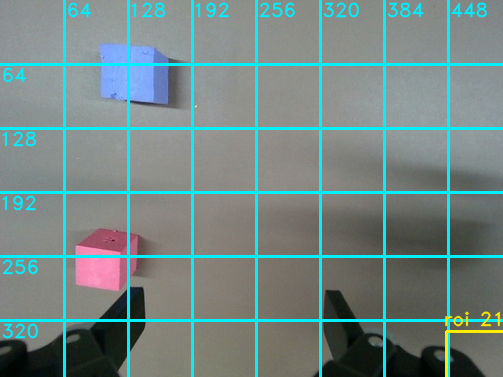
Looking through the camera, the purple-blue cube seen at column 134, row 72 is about 34.1 cm away.
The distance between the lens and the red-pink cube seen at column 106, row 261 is 40.2 cm.
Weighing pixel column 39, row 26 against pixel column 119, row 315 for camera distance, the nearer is pixel column 119, row 315.
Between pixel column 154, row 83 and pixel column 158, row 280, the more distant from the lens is pixel column 158, row 280.
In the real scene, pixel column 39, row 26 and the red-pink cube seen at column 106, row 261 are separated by 31.3 cm, point to point.
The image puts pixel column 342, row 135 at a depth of 41.2 cm.
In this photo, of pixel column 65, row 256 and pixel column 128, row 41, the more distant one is pixel column 65, row 256.
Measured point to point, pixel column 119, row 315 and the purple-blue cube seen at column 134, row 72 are 29.7 cm apart.
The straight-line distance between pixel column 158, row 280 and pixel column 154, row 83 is 29.2 cm.
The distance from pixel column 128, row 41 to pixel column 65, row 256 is 32.8 cm.
